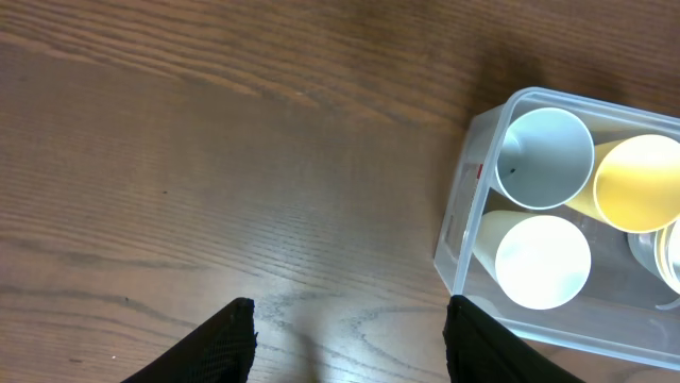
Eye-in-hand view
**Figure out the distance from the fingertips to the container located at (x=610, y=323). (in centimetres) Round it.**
42

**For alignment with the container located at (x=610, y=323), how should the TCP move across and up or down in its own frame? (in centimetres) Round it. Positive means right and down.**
30, 22

